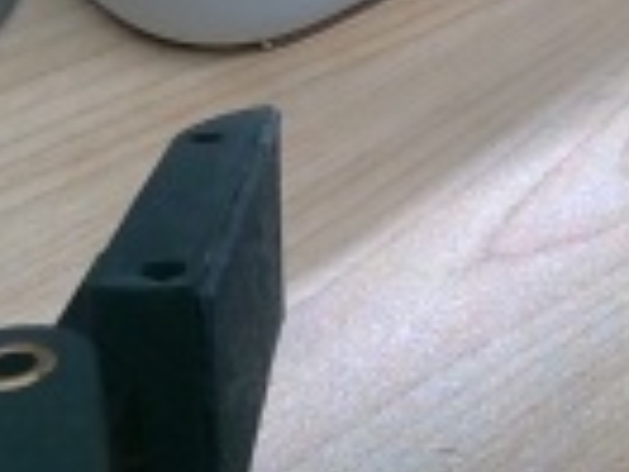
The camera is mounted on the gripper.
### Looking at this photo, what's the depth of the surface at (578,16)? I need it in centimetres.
19.5 centimetres

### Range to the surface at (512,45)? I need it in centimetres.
18.9 centimetres

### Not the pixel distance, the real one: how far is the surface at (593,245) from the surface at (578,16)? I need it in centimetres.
5.6 centimetres

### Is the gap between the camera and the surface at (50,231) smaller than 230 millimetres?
Yes

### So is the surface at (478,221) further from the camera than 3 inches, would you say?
Yes

